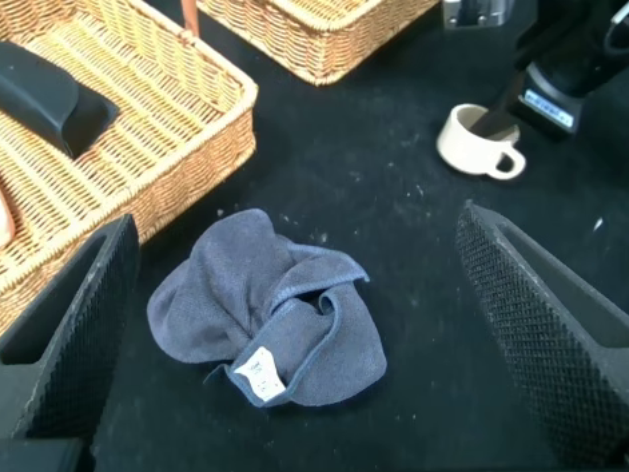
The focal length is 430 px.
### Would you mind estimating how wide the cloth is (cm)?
14.9 centimetres

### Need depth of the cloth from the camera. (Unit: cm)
26.8 centimetres

